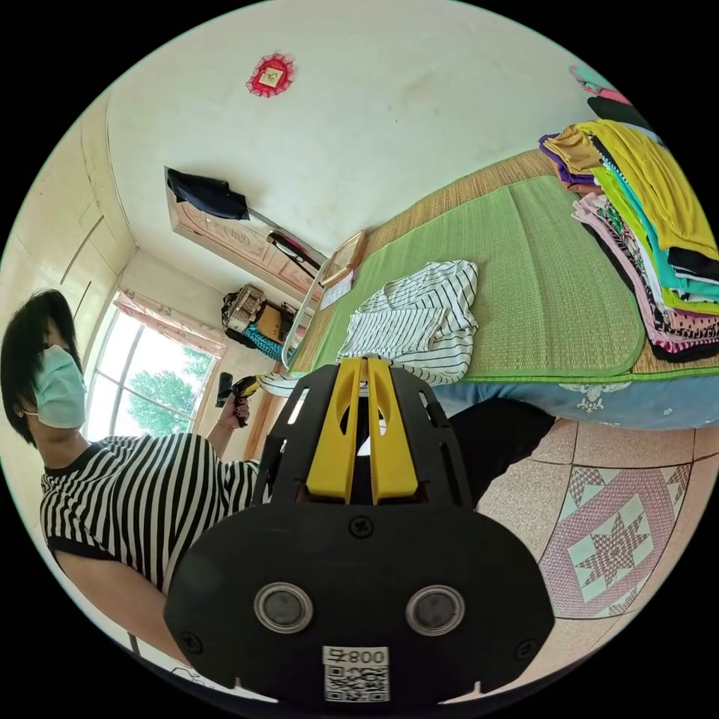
Q: distance between pixel (455, 286) and pixel (295, 277), in feet?
7.1 ft

distance from camera to pixel (295, 277), in feet?
7.5 ft

which is nearer, pixel (347, 253) or pixel (455, 286)
pixel (455, 286)

